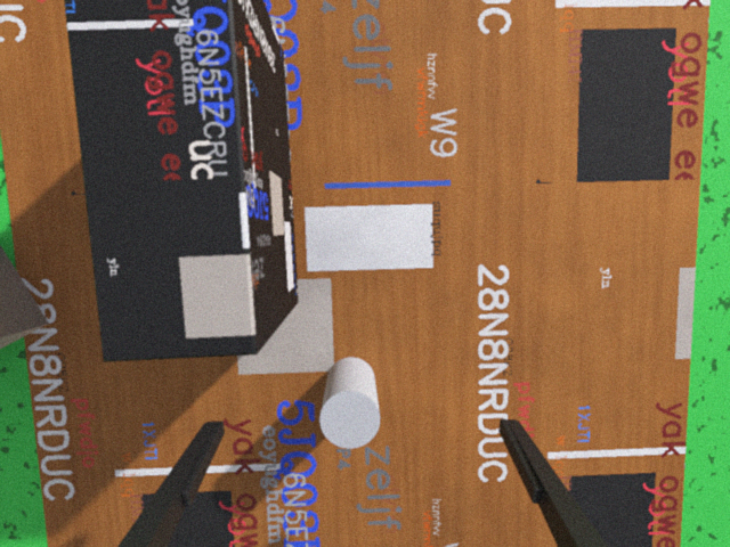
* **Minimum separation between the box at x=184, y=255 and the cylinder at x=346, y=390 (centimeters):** 3.4 centimetres
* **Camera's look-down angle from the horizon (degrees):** 84°
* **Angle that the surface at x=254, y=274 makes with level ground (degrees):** 88°
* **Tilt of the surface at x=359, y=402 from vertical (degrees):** 90°
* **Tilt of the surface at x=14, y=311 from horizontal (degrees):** 90°
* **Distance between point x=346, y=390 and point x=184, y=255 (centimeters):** 8.1 centimetres
